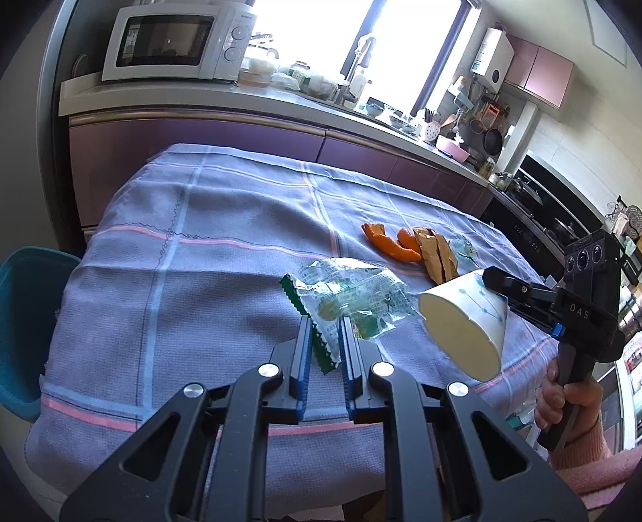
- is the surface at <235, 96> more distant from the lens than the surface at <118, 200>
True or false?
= true
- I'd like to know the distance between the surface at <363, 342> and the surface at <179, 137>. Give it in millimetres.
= 597
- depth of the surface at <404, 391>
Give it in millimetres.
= 65
